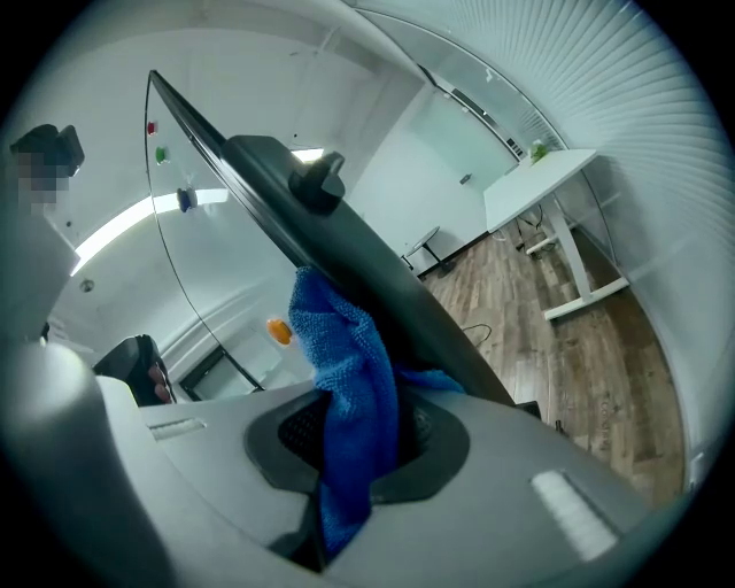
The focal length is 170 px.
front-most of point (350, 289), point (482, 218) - point (350, 289)
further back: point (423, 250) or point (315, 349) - point (423, 250)
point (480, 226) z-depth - 218 cm
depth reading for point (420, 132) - 196 cm
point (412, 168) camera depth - 230 cm
